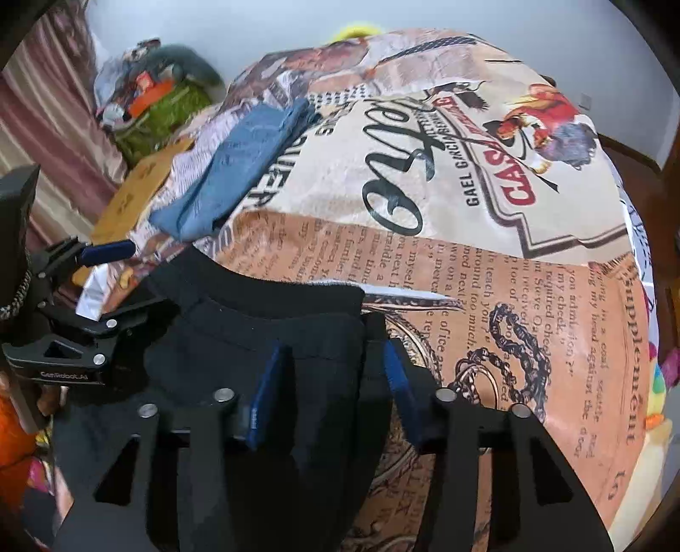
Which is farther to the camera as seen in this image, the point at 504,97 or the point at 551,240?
the point at 504,97

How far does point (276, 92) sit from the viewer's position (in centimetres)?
45.8

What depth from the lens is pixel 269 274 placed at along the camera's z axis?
229mm

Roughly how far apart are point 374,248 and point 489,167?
14.4 centimetres

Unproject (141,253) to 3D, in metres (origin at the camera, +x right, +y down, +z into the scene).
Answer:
(-0.321, -0.048, 0.356)

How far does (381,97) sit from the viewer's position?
36.2 centimetres

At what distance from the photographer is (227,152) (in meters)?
0.409

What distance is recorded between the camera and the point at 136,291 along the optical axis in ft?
0.545

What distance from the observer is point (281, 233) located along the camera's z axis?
23.9 centimetres

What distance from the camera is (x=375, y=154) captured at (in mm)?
231

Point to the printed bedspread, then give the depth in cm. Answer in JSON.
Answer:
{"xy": [468, 263], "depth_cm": 19.0}

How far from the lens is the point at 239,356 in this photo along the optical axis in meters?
0.133

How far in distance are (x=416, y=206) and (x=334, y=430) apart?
18.8 centimetres

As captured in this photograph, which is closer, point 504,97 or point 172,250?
point 504,97

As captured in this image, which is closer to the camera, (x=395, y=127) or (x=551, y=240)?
(x=551, y=240)

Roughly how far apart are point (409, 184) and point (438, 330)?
131 mm

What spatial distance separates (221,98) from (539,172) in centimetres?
179.0

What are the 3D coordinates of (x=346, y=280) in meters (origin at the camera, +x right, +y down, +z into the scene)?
(0.011, -0.001, 0.208)
